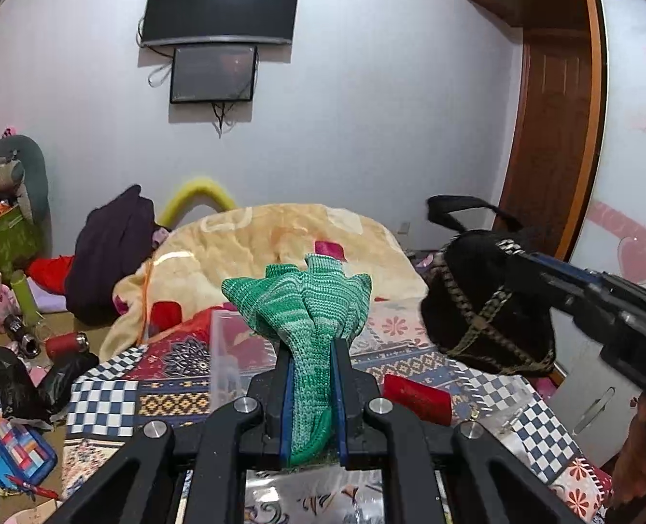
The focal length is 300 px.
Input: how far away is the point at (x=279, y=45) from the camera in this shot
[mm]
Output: Estimated at 1166 mm.
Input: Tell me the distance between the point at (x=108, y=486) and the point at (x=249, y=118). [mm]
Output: Around 1517 mm, point to point.
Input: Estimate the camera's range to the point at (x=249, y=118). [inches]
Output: It's roughly 51.7 in from the lens.
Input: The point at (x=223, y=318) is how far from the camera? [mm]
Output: About 250 mm.
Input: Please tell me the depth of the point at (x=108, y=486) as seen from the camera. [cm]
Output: The camera is 3.8 cm from the point at (x=108, y=486).
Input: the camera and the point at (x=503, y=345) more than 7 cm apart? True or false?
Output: True.
